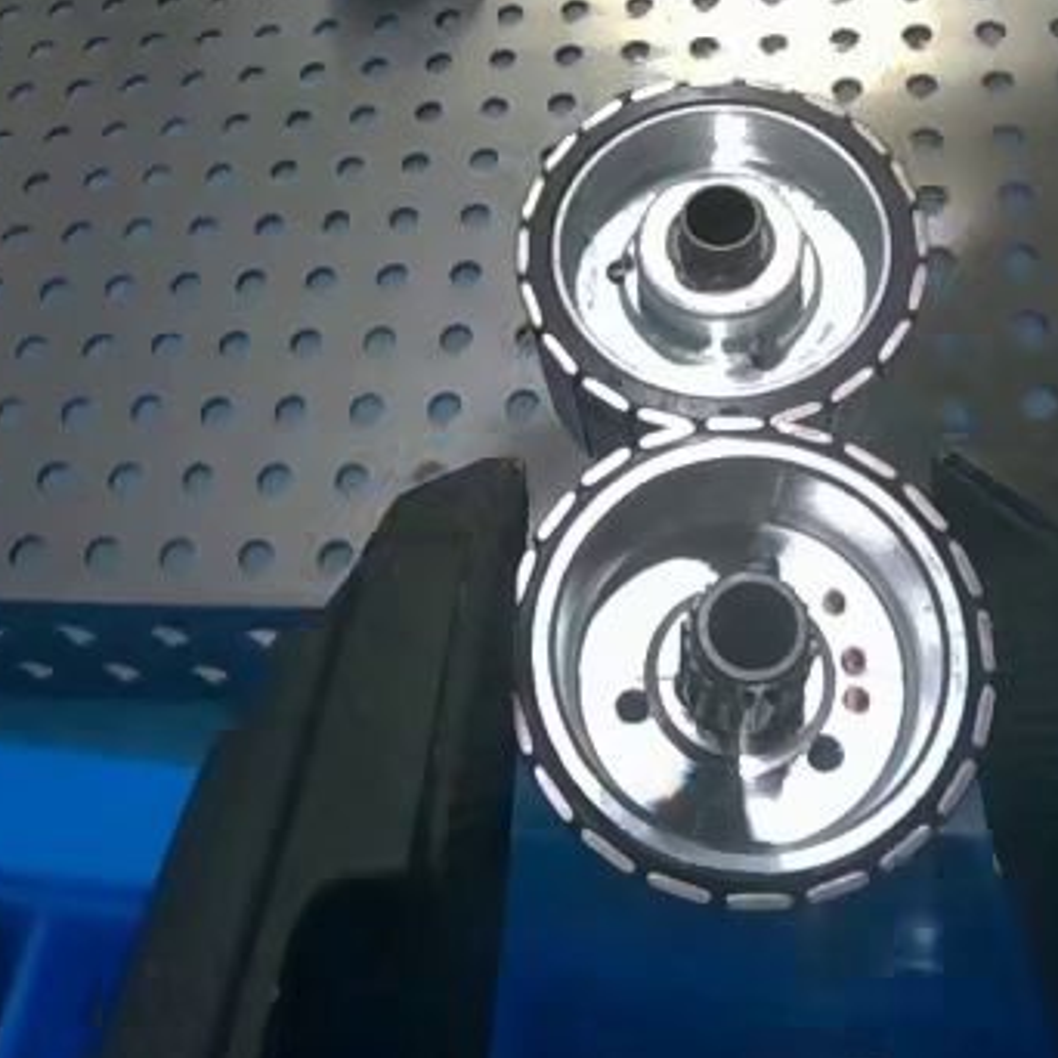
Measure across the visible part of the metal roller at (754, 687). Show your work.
True size ≈ 3.8 cm
Edge pixels: (754, 422), (754, 907)
Size in pixels = 907 - 422 = 485 px
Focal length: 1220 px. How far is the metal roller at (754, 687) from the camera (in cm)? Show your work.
Distance = focal length × true size / size in pixels = 1220 × 3.8 / 485 = 9.6 cm
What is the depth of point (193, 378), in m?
0.23
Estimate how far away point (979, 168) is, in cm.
23.1
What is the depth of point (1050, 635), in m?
0.09
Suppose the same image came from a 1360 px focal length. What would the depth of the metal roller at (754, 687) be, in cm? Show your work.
Distance = focal length × true size / size in pixels = 1360 × 3.8 / 485 = 10.7 cm
